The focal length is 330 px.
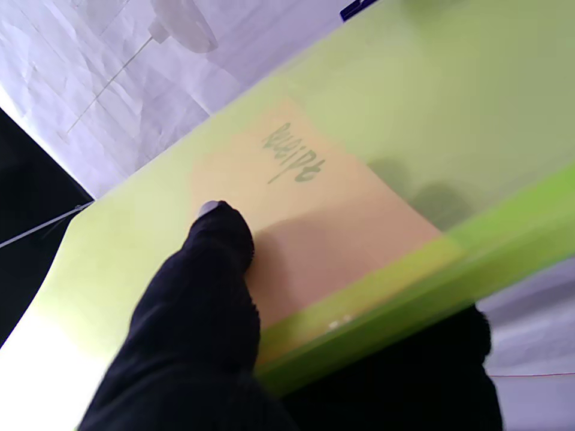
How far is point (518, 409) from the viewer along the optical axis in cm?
77.1

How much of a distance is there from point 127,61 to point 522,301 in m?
0.906

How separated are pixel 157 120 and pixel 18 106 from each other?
32.6 cm

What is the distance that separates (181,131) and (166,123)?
3.1 cm

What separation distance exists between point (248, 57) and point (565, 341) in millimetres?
843

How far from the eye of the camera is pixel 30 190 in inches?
83.57

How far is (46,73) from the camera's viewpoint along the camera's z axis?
2.089ft

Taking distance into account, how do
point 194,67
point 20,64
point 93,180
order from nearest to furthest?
point 194,67
point 20,64
point 93,180

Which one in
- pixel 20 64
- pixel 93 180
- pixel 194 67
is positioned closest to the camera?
pixel 194 67

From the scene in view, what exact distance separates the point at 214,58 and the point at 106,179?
403 millimetres

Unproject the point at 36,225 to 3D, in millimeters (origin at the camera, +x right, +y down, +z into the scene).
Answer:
(-1624, 68, 2073)

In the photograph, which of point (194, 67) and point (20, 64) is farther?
point (20, 64)

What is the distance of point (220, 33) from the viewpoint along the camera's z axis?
1.790 ft

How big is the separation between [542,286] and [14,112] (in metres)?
1.172

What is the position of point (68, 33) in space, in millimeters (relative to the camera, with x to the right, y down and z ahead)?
(-390, -323, 583)

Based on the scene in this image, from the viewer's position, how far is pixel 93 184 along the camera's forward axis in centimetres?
78.1

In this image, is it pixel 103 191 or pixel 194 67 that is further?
pixel 103 191

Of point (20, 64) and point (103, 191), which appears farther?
point (103, 191)

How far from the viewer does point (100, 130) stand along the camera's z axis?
68.6 cm

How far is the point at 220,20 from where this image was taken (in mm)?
535

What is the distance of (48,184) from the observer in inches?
88.21

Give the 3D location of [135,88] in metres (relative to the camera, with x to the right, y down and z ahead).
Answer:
(-0.285, -0.238, 0.616)

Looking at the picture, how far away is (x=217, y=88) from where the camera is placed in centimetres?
59.3
